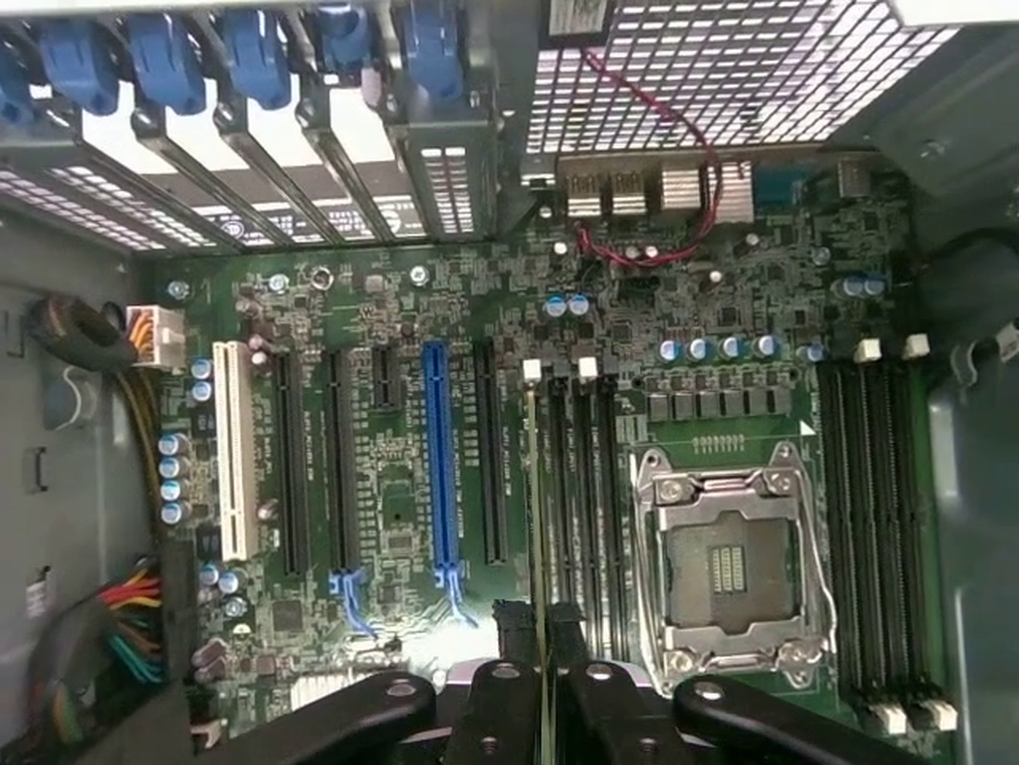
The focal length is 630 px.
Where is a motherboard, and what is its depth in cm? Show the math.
Location: (419, 437)
Edge pixels: (166, 526), (922, 462)
Size in the image = sqrt((922 - 166)^2 + (526 - 462)^2) = 759 px
Actual size: about 31.5 cm
Depth = focal length * actual size / size in the image = 630 * 31.5 / 759 = 26.1 cm
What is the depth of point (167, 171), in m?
0.18
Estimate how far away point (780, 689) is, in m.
0.26
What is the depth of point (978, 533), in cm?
24.3
